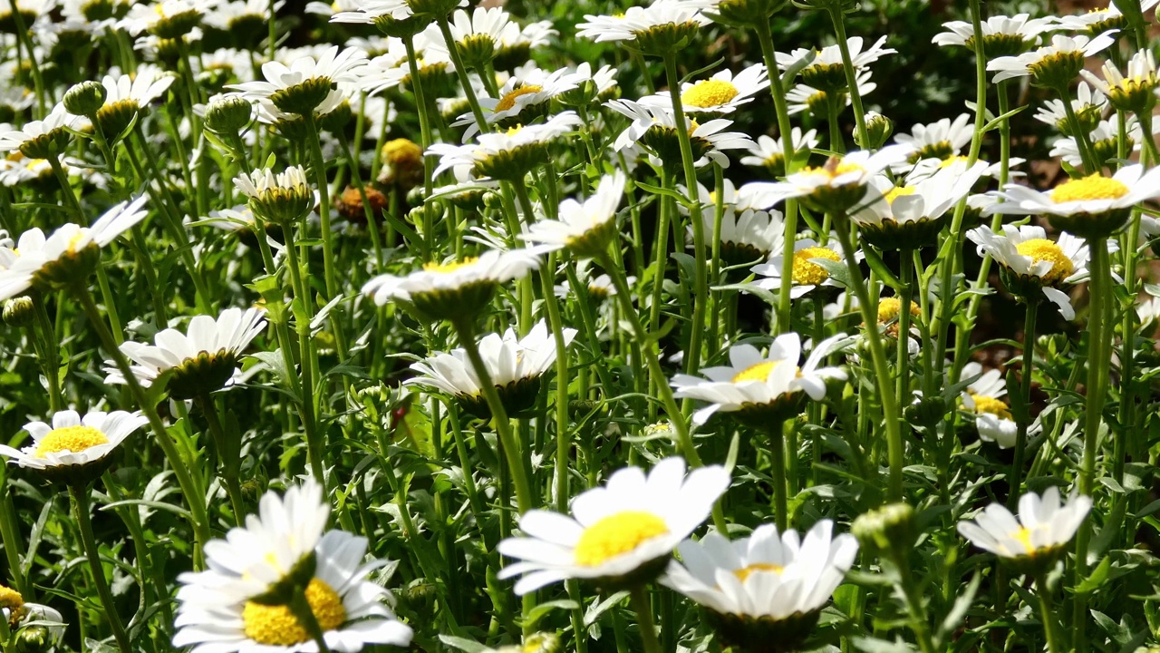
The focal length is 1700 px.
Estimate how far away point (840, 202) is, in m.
0.311
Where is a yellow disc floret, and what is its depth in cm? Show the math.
Location: (285, 620)
Opposite edges: (246, 630), (341, 603)
Span in the image = √((341 - 246)² + (630 - 603)²) = 99 px
True span ≈ 1.8 cm
Depth = focal length · true span / span in the image = 1700 · 1.8 / 99 = 30.9 cm
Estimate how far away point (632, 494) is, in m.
0.313
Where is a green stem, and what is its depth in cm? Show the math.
Location: (876, 360)
Opposite edges: (844, 216), (902, 497)
Span in the image = √((902 - 844)² + (497 - 216)²) = 287 px
True span ≈ 5.5 cm
Depth = focal length · true span / span in the image = 1700 · 5.5 / 287 = 32.6 cm
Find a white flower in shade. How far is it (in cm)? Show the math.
Location: (275, 570)
Opposite edges: (178, 591), (389, 591)
Span in the image = 389 - 178 = 211 px
True span ≈ 3.8 cm
Depth = focal length · true span / span in the image = 1700 · 3.8 / 211 = 30.6 cm
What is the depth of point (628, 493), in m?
0.313
